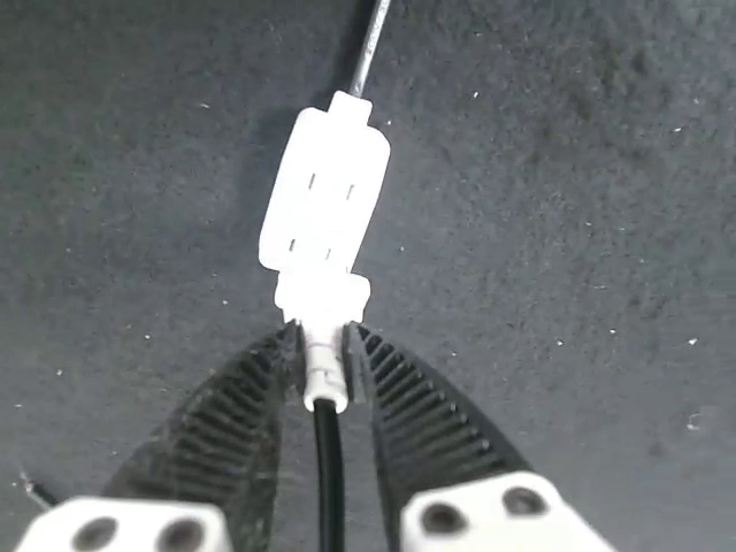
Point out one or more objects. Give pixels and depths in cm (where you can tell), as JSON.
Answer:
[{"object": "small white two-prong plug", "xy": [323, 301]}, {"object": "black cable", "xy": [328, 459]}, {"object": "white outlet block", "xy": [319, 199], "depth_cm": 15.5}]

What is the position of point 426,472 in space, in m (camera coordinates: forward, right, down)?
(0.085, 0.011, 0.033)

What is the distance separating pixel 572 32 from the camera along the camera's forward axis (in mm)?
161

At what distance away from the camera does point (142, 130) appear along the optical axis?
0.16m

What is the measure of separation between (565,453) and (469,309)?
0.11m

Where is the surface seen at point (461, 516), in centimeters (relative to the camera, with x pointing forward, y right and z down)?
(7.5, 1.4, 3.5)

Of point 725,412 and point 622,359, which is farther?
point 725,412

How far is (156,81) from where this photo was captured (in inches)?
5.96

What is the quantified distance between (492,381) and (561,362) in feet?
0.10

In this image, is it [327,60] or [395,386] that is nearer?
[395,386]

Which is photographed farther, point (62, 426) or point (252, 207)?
point (62, 426)

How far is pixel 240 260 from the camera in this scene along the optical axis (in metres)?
0.18

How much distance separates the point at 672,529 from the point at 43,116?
1.241 feet

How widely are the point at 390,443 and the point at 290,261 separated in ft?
0.26

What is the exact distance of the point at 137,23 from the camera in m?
0.14

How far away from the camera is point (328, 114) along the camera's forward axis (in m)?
0.16

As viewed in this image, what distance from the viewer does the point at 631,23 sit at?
0.532 ft

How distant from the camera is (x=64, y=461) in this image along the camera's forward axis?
215mm
